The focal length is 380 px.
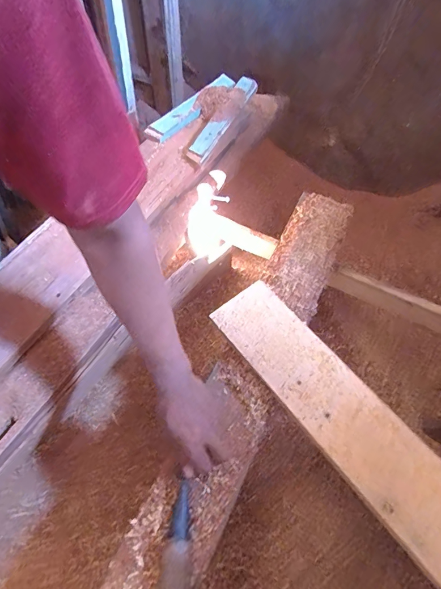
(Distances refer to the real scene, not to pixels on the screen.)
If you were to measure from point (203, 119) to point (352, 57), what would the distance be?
0.666 m

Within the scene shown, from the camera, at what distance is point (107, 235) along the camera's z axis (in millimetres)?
383

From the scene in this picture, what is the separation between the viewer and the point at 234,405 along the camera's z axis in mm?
597

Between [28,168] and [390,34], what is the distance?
1.116 metres

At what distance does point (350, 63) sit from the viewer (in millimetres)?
1165

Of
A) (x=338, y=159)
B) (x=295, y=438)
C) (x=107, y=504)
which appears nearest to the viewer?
(x=107, y=504)

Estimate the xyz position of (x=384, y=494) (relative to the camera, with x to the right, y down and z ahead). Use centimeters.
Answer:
(21.0, 25.6, 48.3)

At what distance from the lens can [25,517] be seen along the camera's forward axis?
0.711 metres

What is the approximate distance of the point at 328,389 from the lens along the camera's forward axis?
21.90 inches

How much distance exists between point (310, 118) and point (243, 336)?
3.593 feet

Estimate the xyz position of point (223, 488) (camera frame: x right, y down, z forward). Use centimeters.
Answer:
(0.4, 27.2, 52.8)

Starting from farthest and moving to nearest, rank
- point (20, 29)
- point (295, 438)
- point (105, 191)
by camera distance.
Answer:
1. point (295, 438)
2. point (105, 191)
3. point (20, 29)

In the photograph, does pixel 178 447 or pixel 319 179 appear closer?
pixel 178 447

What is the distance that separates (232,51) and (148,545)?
1.309 meters

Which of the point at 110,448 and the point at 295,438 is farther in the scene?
the point at 295,438

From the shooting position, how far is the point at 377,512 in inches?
18.80

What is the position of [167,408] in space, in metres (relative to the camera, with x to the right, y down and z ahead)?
(-0.070, 0.151, 0.498)

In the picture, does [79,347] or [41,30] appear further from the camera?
[79,347]

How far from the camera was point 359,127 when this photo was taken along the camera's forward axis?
4.120ft

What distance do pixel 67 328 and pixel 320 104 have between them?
117.4 cm

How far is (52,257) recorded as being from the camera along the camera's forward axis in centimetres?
63.3

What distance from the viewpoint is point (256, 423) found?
580 millimetres

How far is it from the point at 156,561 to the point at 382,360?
2.414 feet
